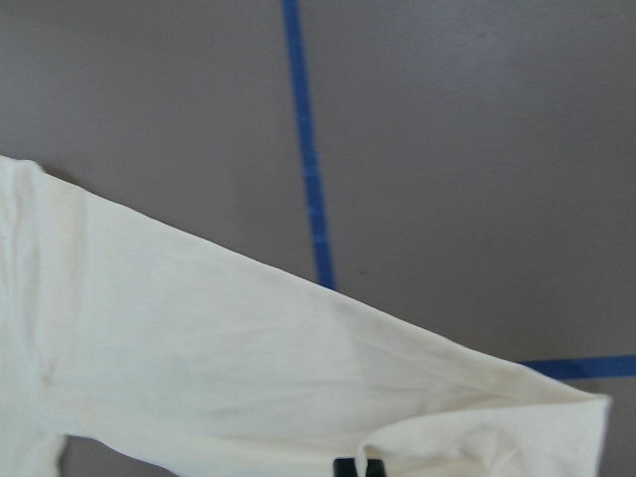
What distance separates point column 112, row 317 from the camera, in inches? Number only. 12
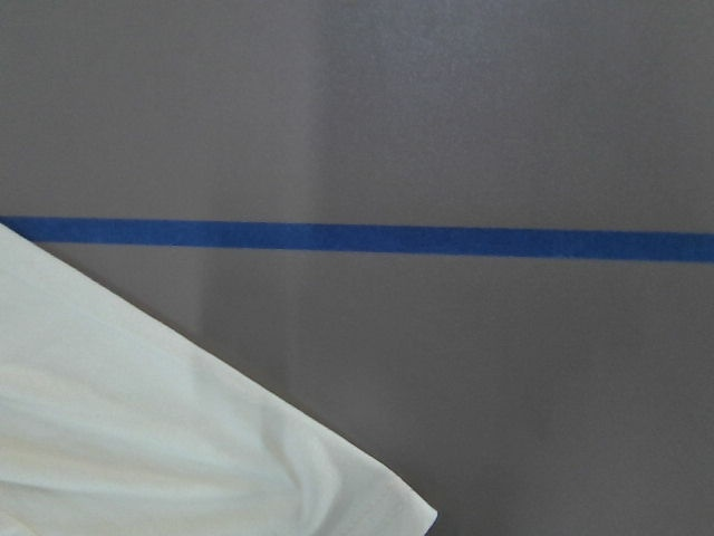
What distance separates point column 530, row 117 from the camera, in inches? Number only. 7
